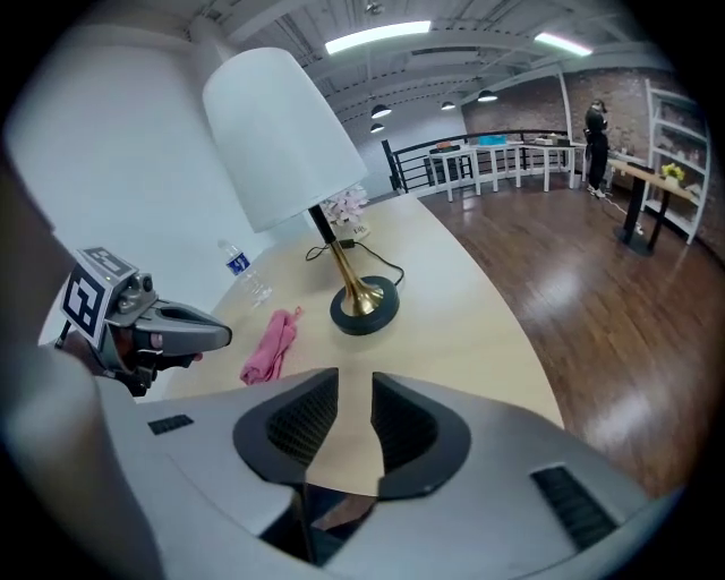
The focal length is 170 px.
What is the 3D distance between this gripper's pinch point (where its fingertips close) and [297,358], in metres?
0.226

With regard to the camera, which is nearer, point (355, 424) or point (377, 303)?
point (355, 424)

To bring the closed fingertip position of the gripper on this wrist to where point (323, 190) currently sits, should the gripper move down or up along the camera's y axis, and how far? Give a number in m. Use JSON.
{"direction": "up", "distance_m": 0.140}

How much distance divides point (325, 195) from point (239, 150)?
9.9cm

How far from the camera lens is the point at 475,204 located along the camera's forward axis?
2.034 m

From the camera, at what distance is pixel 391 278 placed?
1.189 ft

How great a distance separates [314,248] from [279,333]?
1.461ft

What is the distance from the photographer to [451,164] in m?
2.551

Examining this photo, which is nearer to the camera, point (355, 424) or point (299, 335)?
point (355, 424)

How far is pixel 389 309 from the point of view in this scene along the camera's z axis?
0.903 feet

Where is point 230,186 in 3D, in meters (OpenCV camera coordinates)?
(-0.842, -0.667, 0.870)

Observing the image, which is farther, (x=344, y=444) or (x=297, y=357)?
(x=297, y=357)

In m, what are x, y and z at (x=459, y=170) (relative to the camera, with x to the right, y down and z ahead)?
(1.908, -2.199, 2.551)

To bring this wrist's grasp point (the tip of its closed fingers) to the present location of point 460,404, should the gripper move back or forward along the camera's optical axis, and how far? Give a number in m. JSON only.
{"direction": "back", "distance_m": 0.047}

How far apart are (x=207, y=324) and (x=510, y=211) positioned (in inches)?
107.46

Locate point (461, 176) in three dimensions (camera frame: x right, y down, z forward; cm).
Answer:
(199.5, -214.0, 263.3)

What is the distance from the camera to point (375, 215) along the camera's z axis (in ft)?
2.331

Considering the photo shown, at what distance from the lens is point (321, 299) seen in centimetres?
40.0

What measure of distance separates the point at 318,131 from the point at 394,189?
4843mm

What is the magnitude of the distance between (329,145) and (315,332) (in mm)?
301

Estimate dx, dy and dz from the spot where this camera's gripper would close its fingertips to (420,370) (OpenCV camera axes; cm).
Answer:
(8.9, 5.6, 9.5)

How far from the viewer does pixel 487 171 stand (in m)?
2.494

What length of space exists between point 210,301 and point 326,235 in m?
0.815

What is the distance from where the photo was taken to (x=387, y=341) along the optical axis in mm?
254

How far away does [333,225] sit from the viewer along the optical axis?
0.538 m

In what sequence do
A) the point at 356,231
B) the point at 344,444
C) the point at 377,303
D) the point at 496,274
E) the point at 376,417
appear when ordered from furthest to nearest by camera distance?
1. the point at 496,274
2. the point at 356,231
3. the point at 377,303
4. the point at 344,444
5. the point at 376,417

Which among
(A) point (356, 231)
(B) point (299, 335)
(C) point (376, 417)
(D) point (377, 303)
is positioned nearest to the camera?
(C) point (376, 417)
